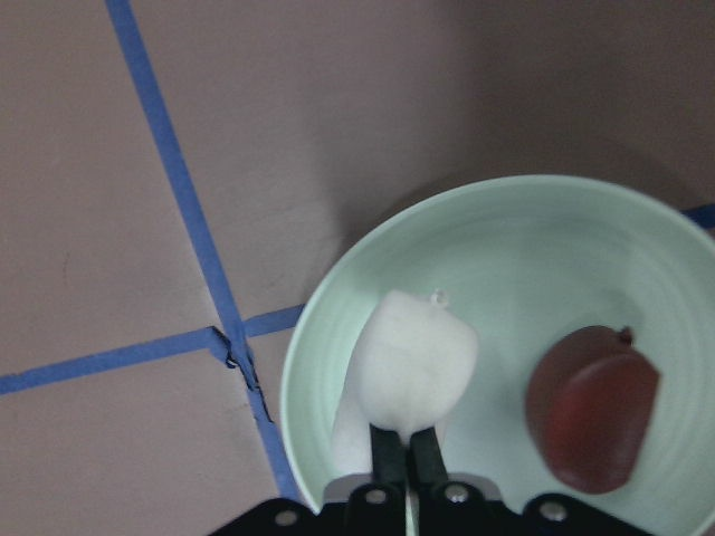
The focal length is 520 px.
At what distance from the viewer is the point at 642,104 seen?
205 millimetres

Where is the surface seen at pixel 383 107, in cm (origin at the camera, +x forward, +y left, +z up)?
(21.4, -1.0, 6.7)

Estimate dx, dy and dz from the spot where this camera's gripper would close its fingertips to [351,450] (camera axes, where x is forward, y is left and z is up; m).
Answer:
(0.004, 0.015, 0.000)

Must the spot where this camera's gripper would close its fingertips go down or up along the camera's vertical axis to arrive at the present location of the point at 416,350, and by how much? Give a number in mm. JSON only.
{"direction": "up", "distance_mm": 33}

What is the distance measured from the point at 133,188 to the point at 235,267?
2.25 inches

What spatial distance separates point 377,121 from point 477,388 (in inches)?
5.00

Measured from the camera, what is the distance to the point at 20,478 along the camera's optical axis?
28.1 centimetres

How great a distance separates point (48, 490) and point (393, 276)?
22.7 centimetres

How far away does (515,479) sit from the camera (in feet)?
0.813

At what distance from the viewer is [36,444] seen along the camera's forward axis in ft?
0.900

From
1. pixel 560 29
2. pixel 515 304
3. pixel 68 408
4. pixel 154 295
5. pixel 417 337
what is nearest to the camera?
pixel 417 337

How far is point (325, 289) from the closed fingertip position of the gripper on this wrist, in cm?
7.2

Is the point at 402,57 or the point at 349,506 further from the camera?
the point at 402,57

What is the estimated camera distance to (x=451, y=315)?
0.165 meters

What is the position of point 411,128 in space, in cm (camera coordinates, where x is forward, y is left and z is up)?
(21.5, -2.1, 5.9)

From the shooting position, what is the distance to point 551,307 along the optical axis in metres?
0.224

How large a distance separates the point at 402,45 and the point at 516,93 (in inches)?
1.95

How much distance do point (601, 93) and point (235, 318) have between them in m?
0.185

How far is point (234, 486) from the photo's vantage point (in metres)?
0.269

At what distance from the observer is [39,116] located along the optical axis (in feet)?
0.748

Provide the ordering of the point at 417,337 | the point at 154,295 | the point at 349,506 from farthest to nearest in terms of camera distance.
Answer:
the point at 154,295
the point at 417,337
the point at 349,506

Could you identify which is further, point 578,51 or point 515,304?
point 515,304

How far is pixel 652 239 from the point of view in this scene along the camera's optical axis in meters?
0.202

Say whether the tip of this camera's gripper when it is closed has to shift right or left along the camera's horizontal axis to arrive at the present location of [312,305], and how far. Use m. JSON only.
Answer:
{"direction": "left", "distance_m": 0.032}

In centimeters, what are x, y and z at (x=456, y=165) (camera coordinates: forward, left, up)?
(21.7, -4.0, 4.4)

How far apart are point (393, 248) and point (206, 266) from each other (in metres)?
0.090
